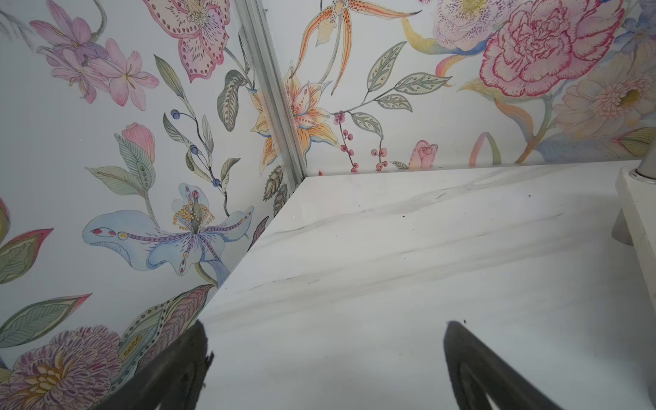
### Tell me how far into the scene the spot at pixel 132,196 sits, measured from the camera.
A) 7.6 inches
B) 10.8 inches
B

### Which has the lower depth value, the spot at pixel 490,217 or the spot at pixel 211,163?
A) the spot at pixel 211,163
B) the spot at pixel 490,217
B

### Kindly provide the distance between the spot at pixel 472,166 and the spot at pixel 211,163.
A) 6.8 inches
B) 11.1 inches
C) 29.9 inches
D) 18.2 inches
D

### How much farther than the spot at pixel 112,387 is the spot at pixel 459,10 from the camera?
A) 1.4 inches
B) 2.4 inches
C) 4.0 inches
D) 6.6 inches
C

